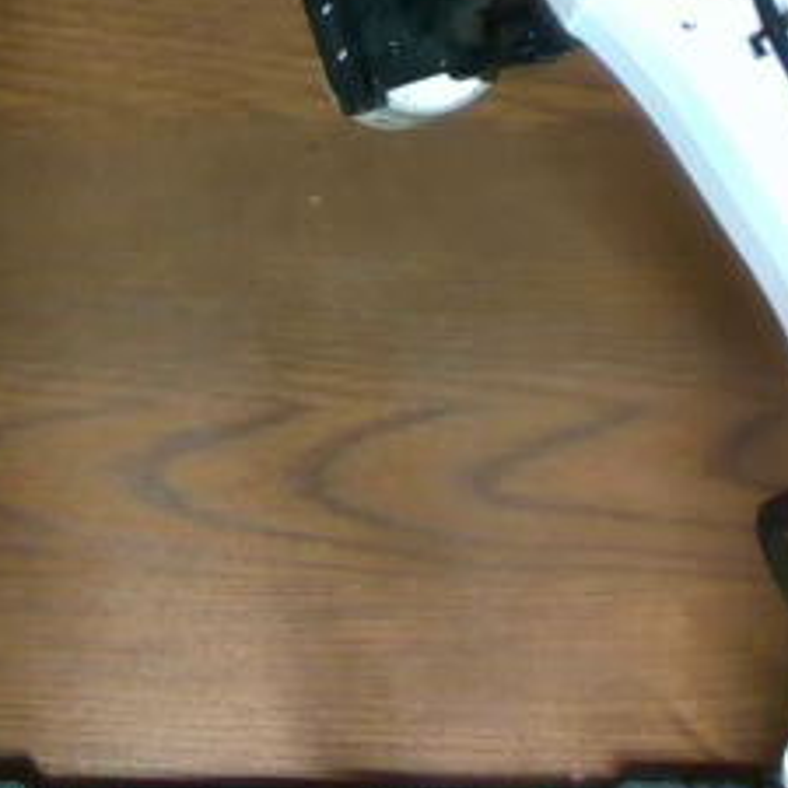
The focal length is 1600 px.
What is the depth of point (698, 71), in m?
0.478
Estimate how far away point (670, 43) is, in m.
0.482
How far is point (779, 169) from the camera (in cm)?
46.7
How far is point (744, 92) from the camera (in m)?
0.472
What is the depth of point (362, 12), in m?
0.666
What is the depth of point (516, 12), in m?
0.625
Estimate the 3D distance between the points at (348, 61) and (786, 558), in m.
0.272
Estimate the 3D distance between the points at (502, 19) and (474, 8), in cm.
1.4
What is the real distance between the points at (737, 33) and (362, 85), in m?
0.234
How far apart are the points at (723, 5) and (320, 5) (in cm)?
23.8
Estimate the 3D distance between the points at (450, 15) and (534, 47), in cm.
5.6
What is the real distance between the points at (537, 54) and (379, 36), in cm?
7.1
